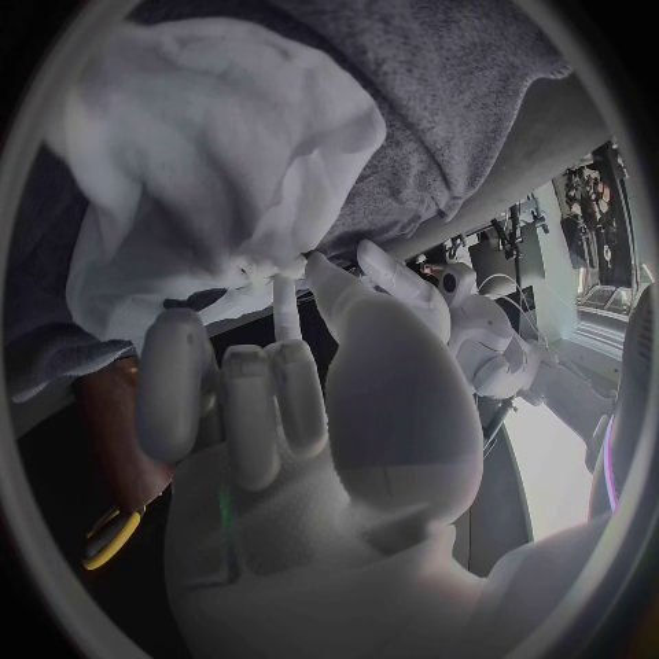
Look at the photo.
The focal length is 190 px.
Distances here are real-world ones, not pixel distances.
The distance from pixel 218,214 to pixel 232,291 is 87 millimeters.
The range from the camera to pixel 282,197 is 65 millimeters.
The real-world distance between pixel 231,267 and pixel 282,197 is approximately 52 millimeters.
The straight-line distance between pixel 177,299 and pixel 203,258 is 44 millimeters.
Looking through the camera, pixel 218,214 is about 57 millimeters away.
